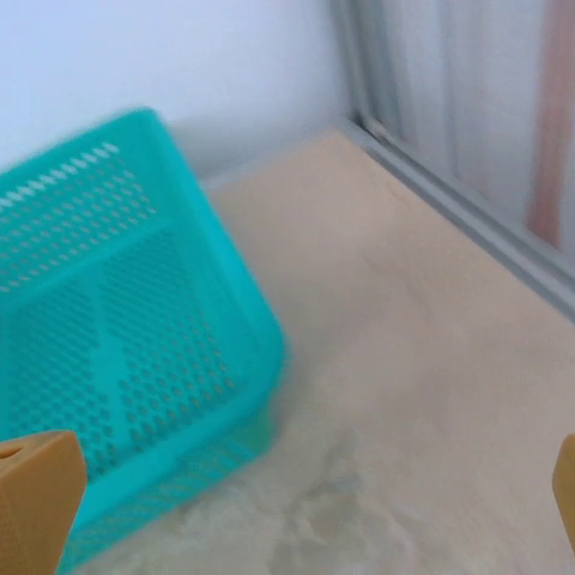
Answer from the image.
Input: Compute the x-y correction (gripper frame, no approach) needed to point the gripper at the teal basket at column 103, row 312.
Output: left by 19.0 cm, down by 13.5 cm
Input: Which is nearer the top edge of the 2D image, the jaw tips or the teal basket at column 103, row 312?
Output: the teal basket at column 103, row 312
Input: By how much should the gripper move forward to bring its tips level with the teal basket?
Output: approximately 28.8 cm
